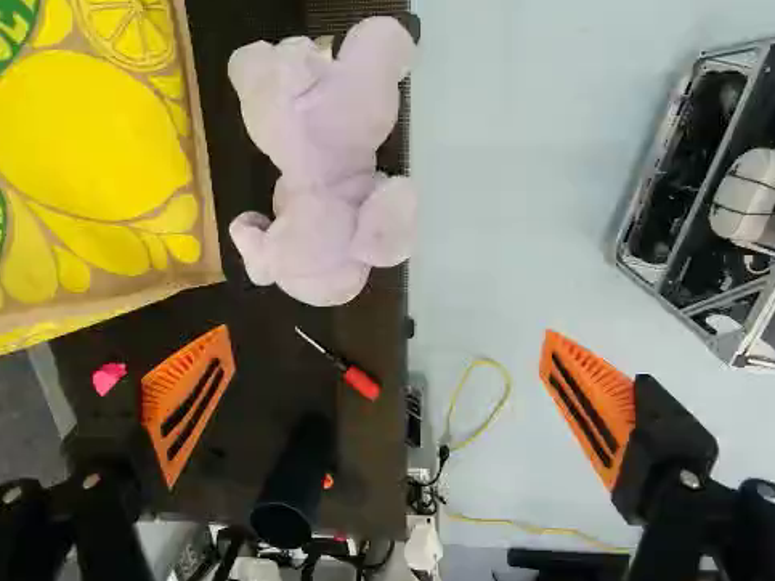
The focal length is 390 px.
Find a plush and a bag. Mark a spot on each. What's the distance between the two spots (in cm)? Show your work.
Plush: pixel (323, 169), depth ~ 36.8 cm
Bag: pixel (66, 162), depth ~ 39.5 cm
Offset in the image plane ~ 27.1 cm
Depth offset = 39.5 - 36.8 = 2.7 cm
Straight-line distance = sqrt(offset in the image plane**2 + depth offset**2) = sqrt(27.1**2 + 2.7**2) = 27.2 cm
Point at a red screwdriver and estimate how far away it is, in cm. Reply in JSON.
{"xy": [360, 382], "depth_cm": 60.0}
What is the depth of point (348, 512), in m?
0.731
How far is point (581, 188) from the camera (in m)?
1.097
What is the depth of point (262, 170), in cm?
51.6
